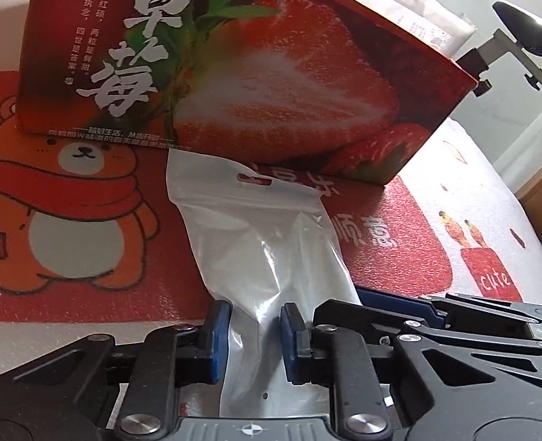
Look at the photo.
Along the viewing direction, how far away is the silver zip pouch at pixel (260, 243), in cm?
19.3 cm
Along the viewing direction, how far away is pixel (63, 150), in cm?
19.0 cm
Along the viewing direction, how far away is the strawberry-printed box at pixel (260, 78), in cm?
20.6 cm
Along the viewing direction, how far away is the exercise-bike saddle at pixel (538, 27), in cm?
62.3 cm
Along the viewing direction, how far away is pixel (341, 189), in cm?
30.3 cm
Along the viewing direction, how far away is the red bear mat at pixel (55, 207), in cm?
16.7 cm
